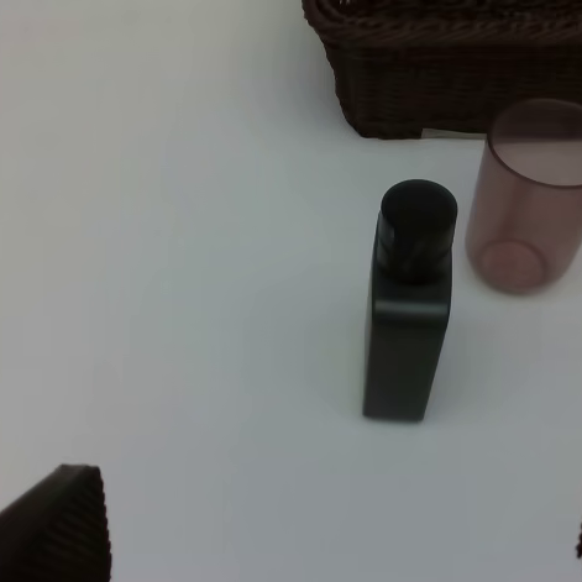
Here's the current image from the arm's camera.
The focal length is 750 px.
Follow the gripper's pointing line: does it get within 30 mm of the dark brown basket at (419, 64)? Answer: No
Follow the gripper's pointing line: does it get within 51 mm of the mauve cup at (554, 157)? Answer: No
Follow the gripper's pointing line: does it get within 20 mm of the dark pump bottle at (410, 262)? Answer: No
Guess how far the dark brown basket at (419, 64) is from the lens. A rough figure will do. Answer: Close to 445 mm.
what depth is the dark pump bottle at (410, 262) at
A rough figure will do. Answer: Its depth is about 305 mm.
What distance is the mauve cup at (554, 157) from the camera at? A rough figure will do. Answer: Around 400 mm.
